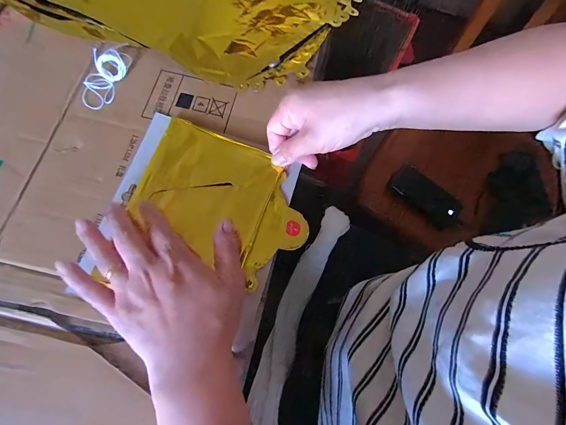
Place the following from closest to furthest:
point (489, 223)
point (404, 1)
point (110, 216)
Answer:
point (110, 216), point (489, 223), point (404, 1)

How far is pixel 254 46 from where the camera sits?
36.4cm

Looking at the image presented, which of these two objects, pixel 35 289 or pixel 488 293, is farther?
pixel 35 289

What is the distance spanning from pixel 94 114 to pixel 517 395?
408mm

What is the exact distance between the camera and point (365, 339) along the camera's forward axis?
1.064 ft

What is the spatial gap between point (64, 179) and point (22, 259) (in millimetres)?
81

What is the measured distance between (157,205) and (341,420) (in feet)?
0.97

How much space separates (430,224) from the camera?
2.178ft

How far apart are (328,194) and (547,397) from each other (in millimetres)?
562

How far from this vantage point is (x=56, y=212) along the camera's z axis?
285mm

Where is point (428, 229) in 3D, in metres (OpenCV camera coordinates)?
(0.319, 0.037, 0.663)

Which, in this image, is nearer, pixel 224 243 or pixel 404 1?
pixel 224 243

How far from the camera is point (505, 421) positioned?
153 mm

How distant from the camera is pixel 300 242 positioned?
0.29 metres

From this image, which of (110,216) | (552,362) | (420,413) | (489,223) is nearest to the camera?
(552,362)

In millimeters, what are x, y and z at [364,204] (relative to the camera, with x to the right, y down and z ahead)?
(186, -17, 691)

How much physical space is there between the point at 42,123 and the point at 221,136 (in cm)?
18.5

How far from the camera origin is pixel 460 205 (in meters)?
0.65

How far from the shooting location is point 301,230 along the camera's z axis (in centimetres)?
29.7

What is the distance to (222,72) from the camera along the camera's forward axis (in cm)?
34.5

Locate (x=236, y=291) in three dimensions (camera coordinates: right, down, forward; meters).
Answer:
(-0.036, 0.061, 0.237)

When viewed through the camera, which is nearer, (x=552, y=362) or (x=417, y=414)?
(x=552, y=362)

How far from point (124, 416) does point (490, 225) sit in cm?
68.7
